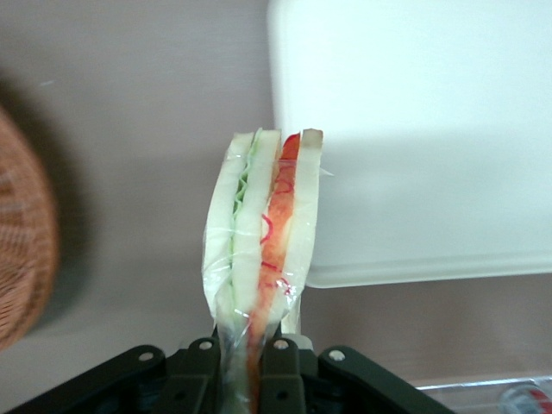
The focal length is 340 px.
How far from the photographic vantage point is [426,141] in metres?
0.291

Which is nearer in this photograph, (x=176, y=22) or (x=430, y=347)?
(x=176, y=22)

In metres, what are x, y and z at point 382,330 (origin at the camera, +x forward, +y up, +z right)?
(0.357, -0.128, 0.111)

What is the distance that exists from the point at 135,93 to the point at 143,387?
24.2cm

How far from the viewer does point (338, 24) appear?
26.1cm

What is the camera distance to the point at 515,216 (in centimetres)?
31.5

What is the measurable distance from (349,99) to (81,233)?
0.271m

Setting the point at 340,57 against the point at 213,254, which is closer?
the point at 213,254

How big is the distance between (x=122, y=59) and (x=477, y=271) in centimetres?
37.8

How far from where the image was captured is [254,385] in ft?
0.366

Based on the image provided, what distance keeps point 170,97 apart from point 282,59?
97 mm

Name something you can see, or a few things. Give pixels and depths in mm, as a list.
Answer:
- sandwich (261, 251): 128 mm

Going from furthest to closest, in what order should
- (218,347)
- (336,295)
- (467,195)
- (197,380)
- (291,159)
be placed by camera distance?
(336,295) > (467,195) > (291,159) > (218,347) > (197,380)

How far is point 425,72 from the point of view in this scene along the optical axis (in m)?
0.273

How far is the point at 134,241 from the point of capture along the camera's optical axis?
0.316m

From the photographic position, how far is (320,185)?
30.3 centimetres

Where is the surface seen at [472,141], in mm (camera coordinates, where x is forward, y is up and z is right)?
(292, 61, 170)

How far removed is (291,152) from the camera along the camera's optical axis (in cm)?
15.5
